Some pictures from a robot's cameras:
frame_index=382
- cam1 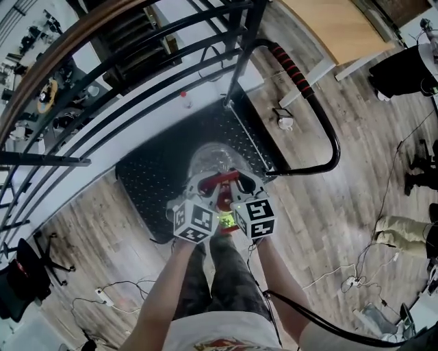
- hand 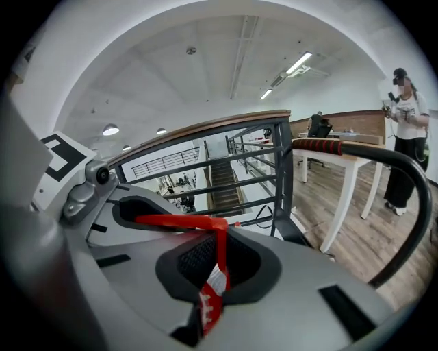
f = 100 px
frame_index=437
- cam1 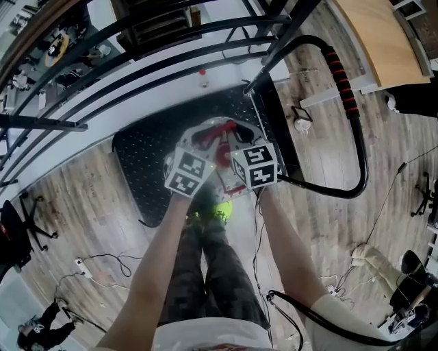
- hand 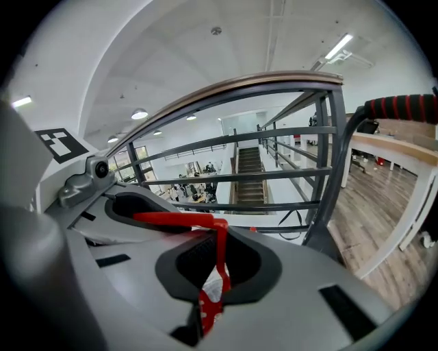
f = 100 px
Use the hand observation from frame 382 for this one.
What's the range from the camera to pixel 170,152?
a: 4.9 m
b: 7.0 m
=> b
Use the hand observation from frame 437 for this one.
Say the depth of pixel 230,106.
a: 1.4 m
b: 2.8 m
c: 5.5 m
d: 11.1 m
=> c
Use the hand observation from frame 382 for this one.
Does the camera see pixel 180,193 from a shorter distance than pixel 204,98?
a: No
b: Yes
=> b
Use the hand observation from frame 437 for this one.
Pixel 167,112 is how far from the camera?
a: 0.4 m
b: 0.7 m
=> a
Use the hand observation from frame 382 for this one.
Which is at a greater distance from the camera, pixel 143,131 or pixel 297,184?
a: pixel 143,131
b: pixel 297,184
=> a
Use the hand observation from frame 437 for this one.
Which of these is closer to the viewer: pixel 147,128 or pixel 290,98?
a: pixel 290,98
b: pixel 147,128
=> b
